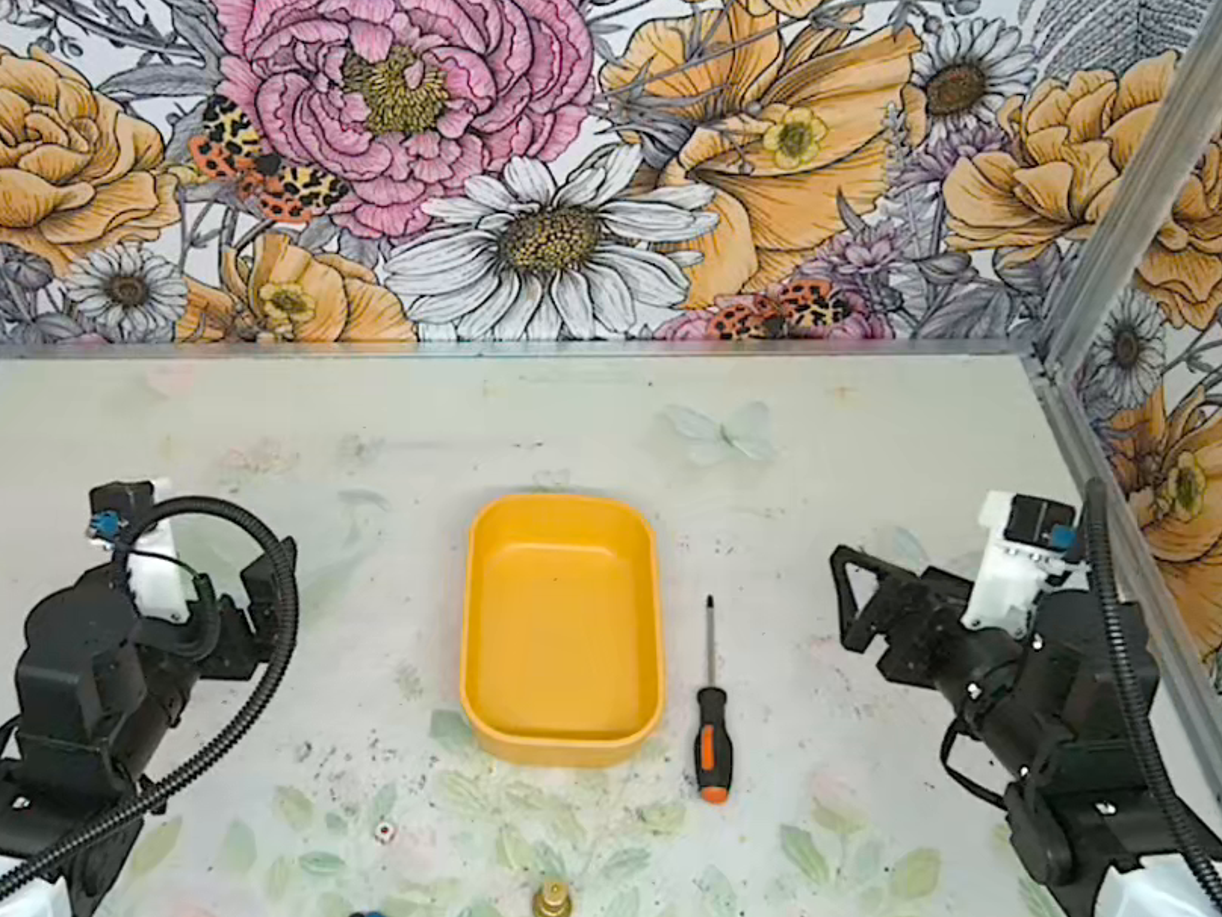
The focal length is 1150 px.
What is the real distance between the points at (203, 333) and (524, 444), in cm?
38.9
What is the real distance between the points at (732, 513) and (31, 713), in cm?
70.3
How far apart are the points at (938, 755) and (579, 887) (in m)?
0.29
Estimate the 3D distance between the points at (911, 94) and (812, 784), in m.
0.62
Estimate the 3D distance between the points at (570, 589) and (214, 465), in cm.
37.6
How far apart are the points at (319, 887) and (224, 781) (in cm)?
11.9
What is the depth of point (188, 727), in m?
0.96
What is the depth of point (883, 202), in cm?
114.0
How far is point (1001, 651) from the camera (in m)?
0.72
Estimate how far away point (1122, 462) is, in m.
1.18
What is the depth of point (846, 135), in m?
1.08
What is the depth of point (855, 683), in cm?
98.6
